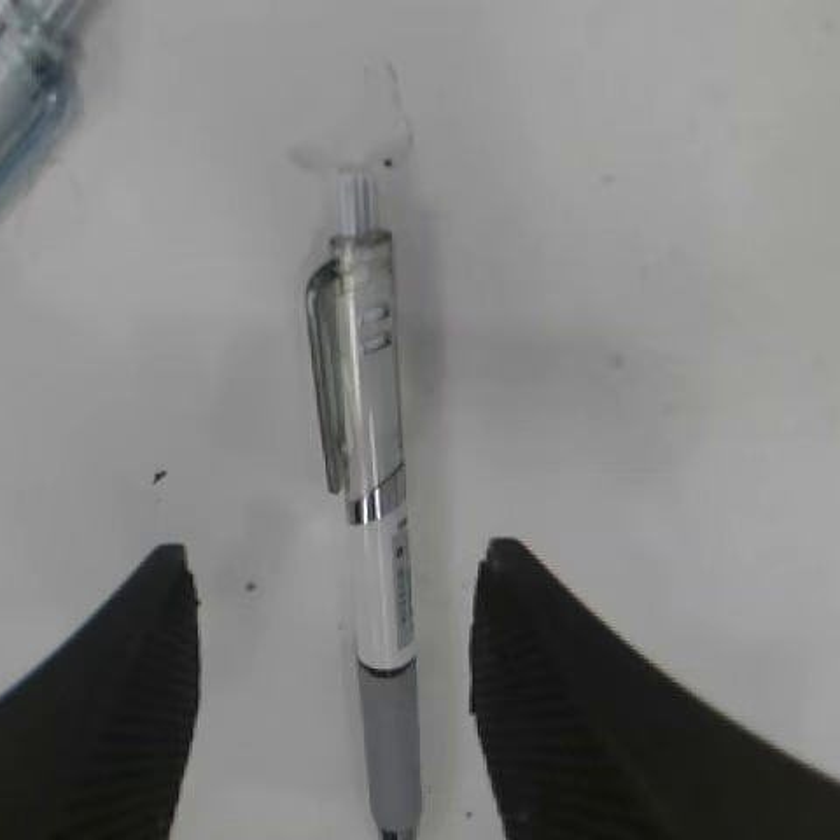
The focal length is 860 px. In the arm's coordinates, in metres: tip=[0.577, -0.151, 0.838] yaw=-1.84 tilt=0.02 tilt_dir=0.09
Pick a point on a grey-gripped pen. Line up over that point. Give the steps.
Grey-gripped pen: at (375, 578)
Where the gripper would land: (328, 445)
Offset right in the picture ≈ 0.009 m
Offset up in the picture ≈ -0.028 m
Picture right, in the arm's axes = (cos(yaw), sin(yaw)) = (cos(-1.84), sin(-1.84)) = (-0.266, -0.964)
Picture up, in the arm's axes = (-sin(yaw), cos(yaw)) = (0.964, -0.266)
Move = offset right × picture right + offset up × picture up = 0.009 × (-0.266, -0.964) + (-0.028) × (0.964, -0.266) = (-0.029, -0.001) m
New position = tip + move = (0.577, -0.151) + (-0.029, -0.001) = (0.548, -0.152) m
Distance to move = √((-0.029)² + (-0.001)²) = 0.029 m
Lined up already (within 0.02 m)? 0.029 ≥ 0.02, so no
